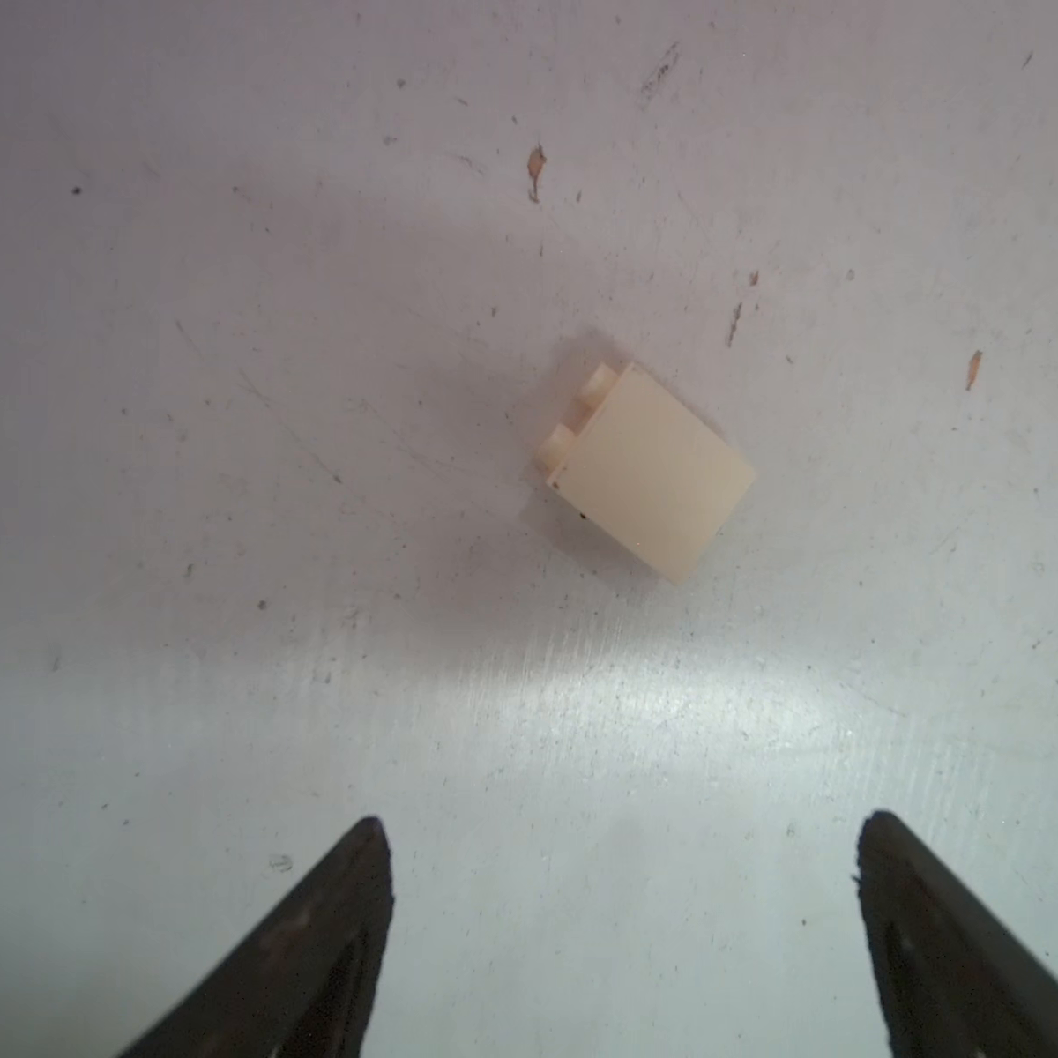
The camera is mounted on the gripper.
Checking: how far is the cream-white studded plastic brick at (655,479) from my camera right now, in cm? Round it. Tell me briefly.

Somewhere near 13 centimeters.

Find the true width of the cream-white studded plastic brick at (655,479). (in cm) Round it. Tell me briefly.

Something like 4 centimeters.

